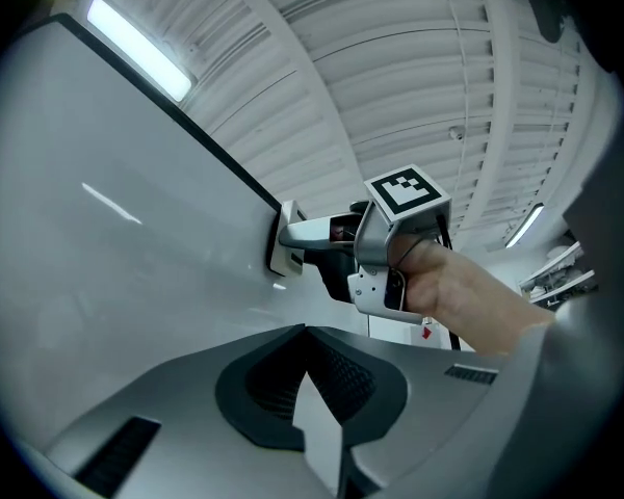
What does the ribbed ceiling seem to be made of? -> White-painted corrugated metal
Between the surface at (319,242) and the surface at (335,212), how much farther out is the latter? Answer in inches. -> I'd say 76.8 inches.
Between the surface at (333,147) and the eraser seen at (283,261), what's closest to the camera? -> That would be the eraser seen at (283,261).
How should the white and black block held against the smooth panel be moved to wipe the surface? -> Grip it firmly by its sides and slide it along with light, even pressure, keeping its dark face flat on the surface.
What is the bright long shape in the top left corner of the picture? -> It is a ceiling light that is switched on.
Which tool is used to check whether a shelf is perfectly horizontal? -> A spirit level
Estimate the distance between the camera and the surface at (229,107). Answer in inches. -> I'd say 36.5 inches.
